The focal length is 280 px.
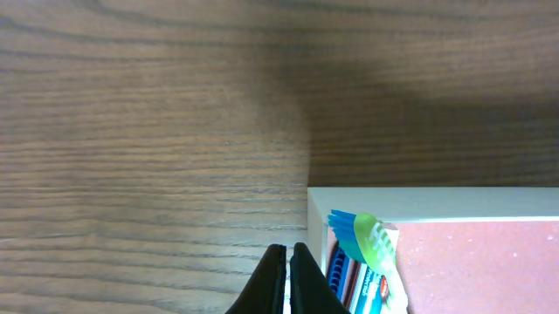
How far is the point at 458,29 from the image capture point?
19.4 centimetres

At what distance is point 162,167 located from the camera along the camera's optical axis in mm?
203

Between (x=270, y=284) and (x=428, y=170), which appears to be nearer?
(x=270, y=284)

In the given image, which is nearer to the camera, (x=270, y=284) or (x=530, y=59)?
(x=270, y=284)

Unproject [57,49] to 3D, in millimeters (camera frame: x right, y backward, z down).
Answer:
(-163, -203, -79)

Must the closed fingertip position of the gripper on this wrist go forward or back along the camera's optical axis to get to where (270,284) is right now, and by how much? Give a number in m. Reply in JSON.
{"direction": "back", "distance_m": 0.025}

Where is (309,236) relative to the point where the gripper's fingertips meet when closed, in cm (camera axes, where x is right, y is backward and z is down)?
(2.0, -9.7, 2.0)

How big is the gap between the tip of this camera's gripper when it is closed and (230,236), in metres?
0.117

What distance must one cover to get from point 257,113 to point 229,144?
0.096ft

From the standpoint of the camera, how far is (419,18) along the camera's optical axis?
19.5 centimetres

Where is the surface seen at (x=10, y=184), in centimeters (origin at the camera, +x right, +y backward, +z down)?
(-20.1, -20.8, 2.0)

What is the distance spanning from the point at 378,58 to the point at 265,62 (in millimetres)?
79

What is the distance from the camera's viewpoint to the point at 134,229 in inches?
8.10

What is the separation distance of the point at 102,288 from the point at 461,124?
0.285 metres

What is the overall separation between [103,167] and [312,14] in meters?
0.185

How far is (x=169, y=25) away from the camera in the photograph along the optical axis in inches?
7.88

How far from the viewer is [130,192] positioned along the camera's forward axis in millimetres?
205

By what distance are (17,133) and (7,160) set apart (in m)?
0.021

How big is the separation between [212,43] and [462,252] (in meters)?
0.230

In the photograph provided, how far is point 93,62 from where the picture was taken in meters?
0.203

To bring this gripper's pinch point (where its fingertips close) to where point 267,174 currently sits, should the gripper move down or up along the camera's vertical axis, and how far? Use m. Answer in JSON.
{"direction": "up", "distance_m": 0.022}

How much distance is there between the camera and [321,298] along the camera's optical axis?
0.064m

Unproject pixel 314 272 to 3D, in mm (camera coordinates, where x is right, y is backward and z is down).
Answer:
(9, -75, 31)

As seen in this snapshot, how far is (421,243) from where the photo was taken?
0.652 feet

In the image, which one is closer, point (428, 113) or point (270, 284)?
point (270, 284)
